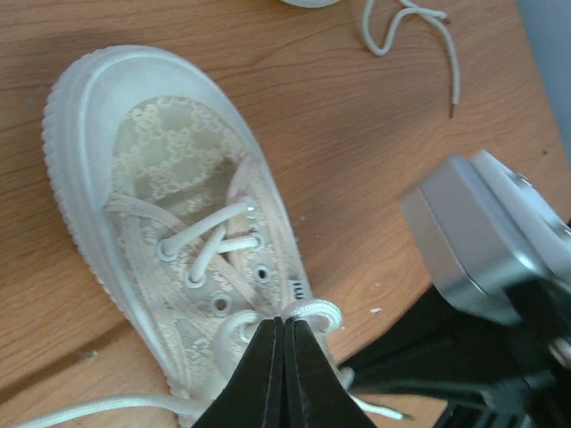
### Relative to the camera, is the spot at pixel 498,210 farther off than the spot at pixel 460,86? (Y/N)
N

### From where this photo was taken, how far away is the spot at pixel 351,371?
~167 mm

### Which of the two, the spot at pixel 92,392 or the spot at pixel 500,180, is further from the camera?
the spot at pixel 92,392

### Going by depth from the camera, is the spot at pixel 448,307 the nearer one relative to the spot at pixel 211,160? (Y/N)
Y

